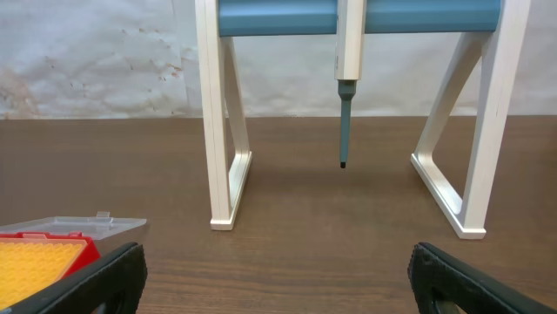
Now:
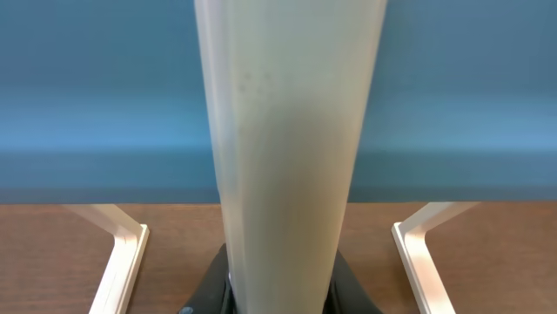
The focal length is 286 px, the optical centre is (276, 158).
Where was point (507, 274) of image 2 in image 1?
[499, 181]
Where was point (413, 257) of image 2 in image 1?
[429, 166]
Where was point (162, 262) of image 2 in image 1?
[263, 168]
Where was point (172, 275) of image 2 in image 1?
[270, 173]
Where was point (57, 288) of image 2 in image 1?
[202, 175]
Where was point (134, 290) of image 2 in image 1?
[248, 178]
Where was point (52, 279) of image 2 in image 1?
[199, 172]
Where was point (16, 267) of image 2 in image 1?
[178, 167]
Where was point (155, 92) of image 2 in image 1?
out of view
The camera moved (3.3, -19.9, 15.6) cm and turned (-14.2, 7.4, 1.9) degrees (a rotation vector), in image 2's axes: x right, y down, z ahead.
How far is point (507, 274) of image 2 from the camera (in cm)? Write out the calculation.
In image 1: (499, 181)
Lens distortion: small
Without the rotation = (499, 181) rotated by (14.2, -7.4, -1.9) degrees = (447, 104)
Disparity in y = 104 − 274 = -170 px
Pixels from centre = 104 − 158 = -54 px
Depth = (focal length × move down − pixels from centre × move ahead) ÷ disparity = (286 × (-19.9) − (-54) × 15.6) ÷ (-170) = (-5691.4 − (-842.4)) ÷ (-170) = -4849 ÷ (-170) = 28.5 cm
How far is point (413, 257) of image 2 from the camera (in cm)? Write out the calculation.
In image 1: (429, 166)
Lens distortion: small
Without the rotation = (429, 166) rotated by (14.2, -7.4, -1.9) degrees = (386, 91)
Disparity in y = 91 − 257 = -166 px
Pixels from centre = 91 − 158 = -67 px
Depth = (focal length × move down − pixels from centre × move ahead) ÷ disparity = (286 × (-19.9) − (-67) × 15.6) ÷ (-166) = (-5691.4 − (-1045.2)) ÷ (-166) = -4646.2 ÷ (-166) = 28.0 cm
